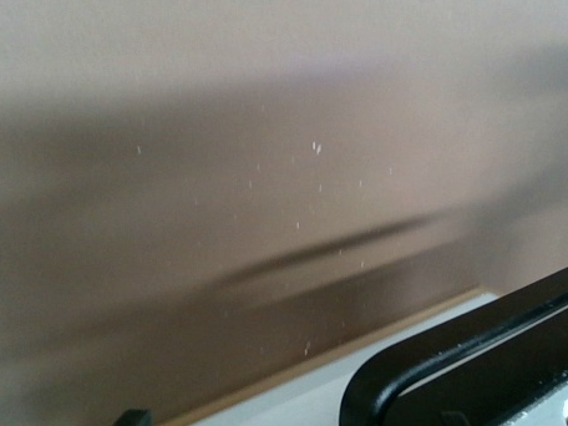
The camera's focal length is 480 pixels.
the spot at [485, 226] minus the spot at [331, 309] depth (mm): 63
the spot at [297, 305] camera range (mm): 315
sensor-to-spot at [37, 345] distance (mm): 238
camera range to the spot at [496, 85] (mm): 350
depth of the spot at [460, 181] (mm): 362
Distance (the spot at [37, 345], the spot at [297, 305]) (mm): 148
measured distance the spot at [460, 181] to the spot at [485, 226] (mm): 60
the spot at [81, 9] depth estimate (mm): 210
